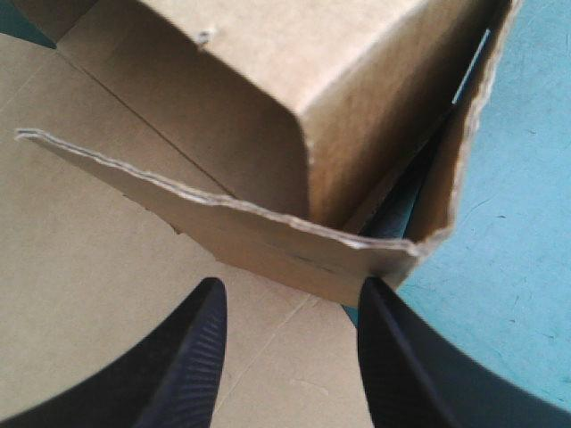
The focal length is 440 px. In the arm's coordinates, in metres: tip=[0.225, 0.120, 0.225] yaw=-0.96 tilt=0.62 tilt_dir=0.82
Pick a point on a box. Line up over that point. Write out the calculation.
Box: at (369, 80)
Going straight down, the gripper lands at: (321, 307)
Gap right in the picture ≈ 0.021 m
Gap up in the picture ≈ 0.050 m
Picture right, in the arm's axes = (cos(yaw), sin(yaw)) = (cos(-0.96), sin(-0.96)) = (0.574, -0.819)
Picture up, in the arm's axes = (-sin(yaw), cos(yaw)) = (0.819, 0.574)
Move = gap right * picture right + gap up * picture up = 0.021 * (0.574, -0.819) + 0.050 * (0.819, 0.574) = (0.053, 0.012) m
Goal = tip + move = (0.225, 0.120) + (0.053, 0.012) = (0.278, 0.132) m
Distance to move = sqrt(0.053^2 + 0.012^2) = 0.054 m
Lined up before the move (within 0.02 m)? 0.054 >= 0.02, so no
